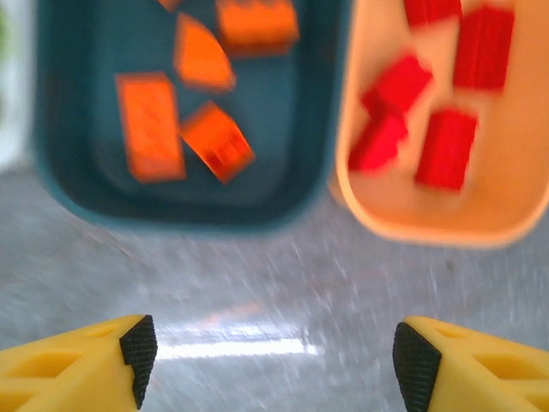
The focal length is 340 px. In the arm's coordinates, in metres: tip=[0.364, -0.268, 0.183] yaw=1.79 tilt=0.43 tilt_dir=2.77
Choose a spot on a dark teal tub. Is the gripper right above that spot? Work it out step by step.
Dark teal tub: pixel (189, 215)
Going straight down, the gripper lands at: (222, 232)
Offset right in the image ≈ -0.024 m
Offset up in the image ≈ 0.019 m
Image right, in the arm's axes = (cos(yaw), sin(yaw)) = (cos(1.79), sin(1.79)) = (-0.217, 0.976)
Image up, in the arm's axes = (-sin(yaw), cos(yaw)) = (-0.976, -0.217)
Move = offset right · image right + offset up · image up = -0.024 · (-0.217, 0.976) + 0.019 · (-0.976, -0.217) = (-0.013, -0.028) m
Target = tip + move = (0.364, -0.268) + (-0.013, -0.028) = (0.351, -0.296) m
Distance to move = √((-0.013)² + (-0.028)²) = 0.031 m
Lined up (within 0.02 m)? 0.031 ≥ 0.02, so no
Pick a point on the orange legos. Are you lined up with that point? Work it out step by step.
Orange legos: pixel (150, 124)
Going straight down, the gripper lands at: (222, 232)
Offset right in the image ≈ -0.046 m
Offset up in the image ≈ 0.078 m
Image right, in the arm's axes = (cos(yaw), sin(yaw)) = (cos(1.79), sin(1.79)) = (-0.217, 0.976)
Image up, in the arm's axes = (-sin(yaw), cos(yaw)) = (-0.976, -0.217)
Move = offset right · image right + offset up · image up = -0.046 · (-0.217, 0.976) + 0.078 · (-0.976, -0.217) = (-0.066, -0.062) m
Target = tip + move = (0.364, -0.268) + (-0.066, -0.062) = (0.298, -0.330) m
Distance to move = √((-0.066)² + (-0.062)²) = 0.091 m
Lined up (within 0.02 m)? 0.091 ≥ 0.02, so no
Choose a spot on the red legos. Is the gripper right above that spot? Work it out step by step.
Red legos: pixel (446, 146)
Going straight down, the gripper lands at: (222, 232)
Offset right in the image ≈ 0.174 m
Offset up in the image ≈ 0.063 m
Image right, in the arm's axes = (cos(yaw), sin(yaw)) = (cos(1.79), sin(1.79)) = (-0.217, 0.976)
Image up, in the arm's axes = (-sin(yaw), cos(yaw)) = (-0.976, -0.217)
Move = offset right · image right + offset up · image up = 0.174 · (-0.217, 0.976) + 0.063 · (-0.976, -0.217) = (-0.099, 0.156) m
Target = tip + move = (0.364, -0.268) + (-0.099, 0.156) = (0.265, -0.112) m
Distance to move = √((-0.099)² + 0.156²) = 0.185 m
Lined up (within 0.02 m)? 0.185 ≥ 0.02, so no
